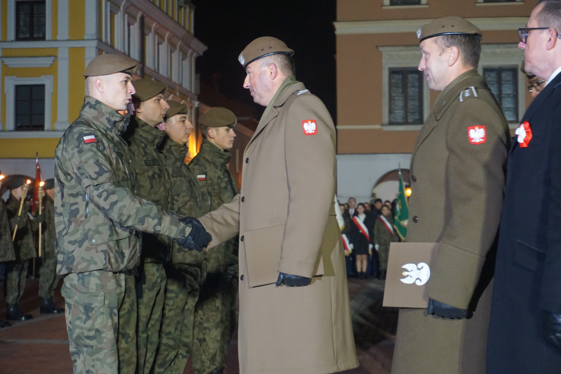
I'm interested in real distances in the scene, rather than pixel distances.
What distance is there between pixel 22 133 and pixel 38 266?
14991mm

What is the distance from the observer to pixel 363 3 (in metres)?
26.1

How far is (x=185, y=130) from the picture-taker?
6.52m

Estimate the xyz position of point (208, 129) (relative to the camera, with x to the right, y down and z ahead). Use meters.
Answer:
(-0.70, -0.56, 6.76)

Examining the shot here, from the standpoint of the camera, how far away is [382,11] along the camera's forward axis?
85.6ft

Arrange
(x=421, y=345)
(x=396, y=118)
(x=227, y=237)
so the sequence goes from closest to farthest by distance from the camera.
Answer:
(x=421, y=345) < (x=227, y=237) < (x=396, y=118)

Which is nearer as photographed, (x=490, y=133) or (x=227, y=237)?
(x=490, y=133)

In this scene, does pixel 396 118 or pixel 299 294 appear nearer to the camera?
pixel 299 294

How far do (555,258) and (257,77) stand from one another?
216 centimetres

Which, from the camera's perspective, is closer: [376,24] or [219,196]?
[219,196]

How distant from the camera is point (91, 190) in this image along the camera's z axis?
4074 millimetres

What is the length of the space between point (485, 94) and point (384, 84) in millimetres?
22471

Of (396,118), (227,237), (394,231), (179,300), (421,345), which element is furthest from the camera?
(396,118)

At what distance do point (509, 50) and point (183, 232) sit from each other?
2356 centimetres

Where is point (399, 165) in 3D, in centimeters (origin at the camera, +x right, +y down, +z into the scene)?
(440, -80, 2586)

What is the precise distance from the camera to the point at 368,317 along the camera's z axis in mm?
10336

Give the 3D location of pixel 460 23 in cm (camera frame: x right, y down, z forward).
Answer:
(90, -82, 348)

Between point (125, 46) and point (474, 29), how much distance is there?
3348 centimetres

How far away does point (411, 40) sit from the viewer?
84.3 ft

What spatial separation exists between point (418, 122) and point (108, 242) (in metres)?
22.4

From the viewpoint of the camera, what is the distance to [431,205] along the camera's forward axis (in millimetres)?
3350

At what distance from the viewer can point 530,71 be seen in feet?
9.35

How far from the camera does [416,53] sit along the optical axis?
83.0 feet
